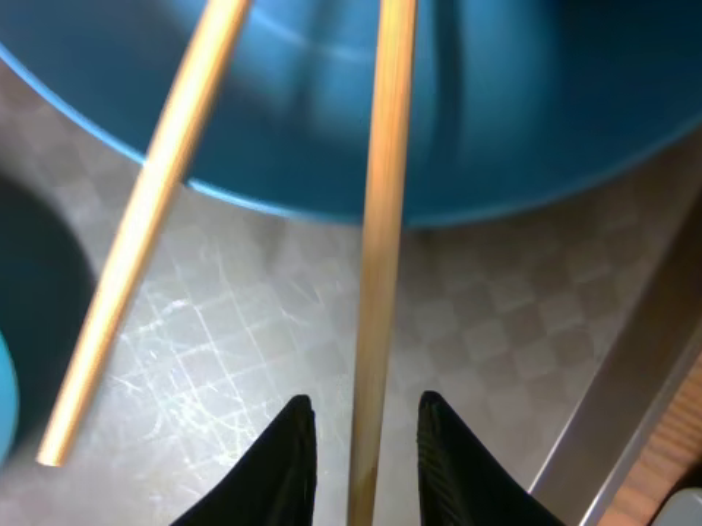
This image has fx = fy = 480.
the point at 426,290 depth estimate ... 14.8 cm
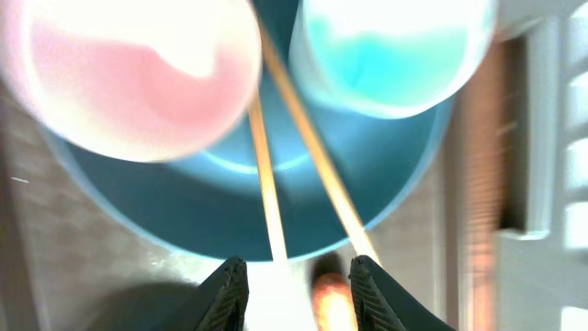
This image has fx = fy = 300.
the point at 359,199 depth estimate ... 17.5 cm
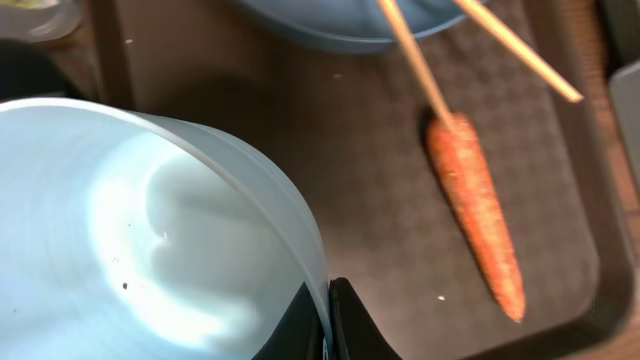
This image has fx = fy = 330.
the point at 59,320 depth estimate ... 11.2 cm
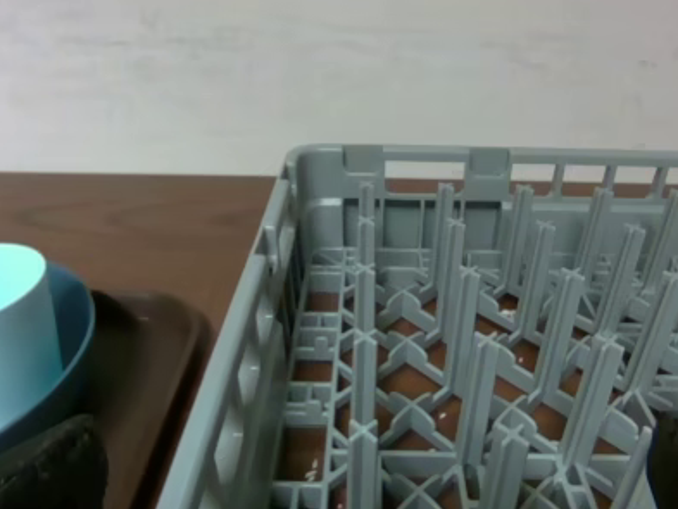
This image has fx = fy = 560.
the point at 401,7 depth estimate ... 52.8 cm
